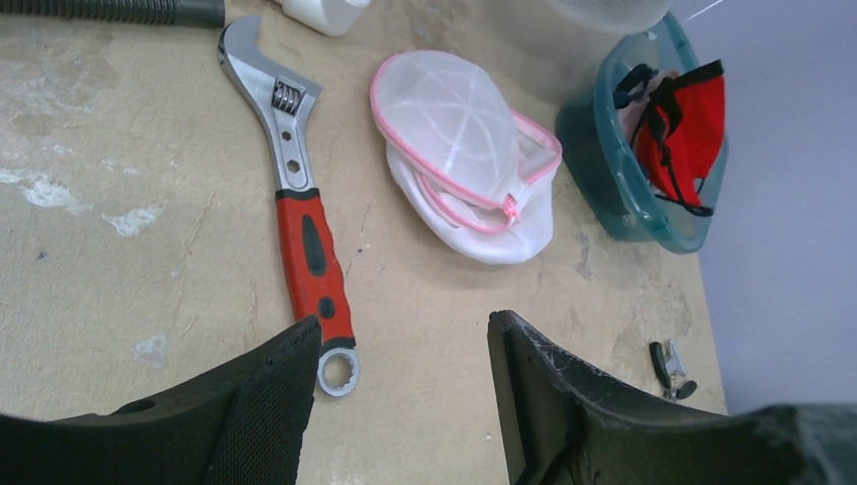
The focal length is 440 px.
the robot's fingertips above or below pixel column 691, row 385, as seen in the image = above
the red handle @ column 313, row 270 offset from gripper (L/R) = left: 68 mm
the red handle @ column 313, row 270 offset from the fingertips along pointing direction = 91 mm
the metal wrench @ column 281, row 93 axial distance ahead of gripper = 187 mm
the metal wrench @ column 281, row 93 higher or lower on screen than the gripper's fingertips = higher
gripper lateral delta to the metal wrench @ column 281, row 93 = left: 94 mm
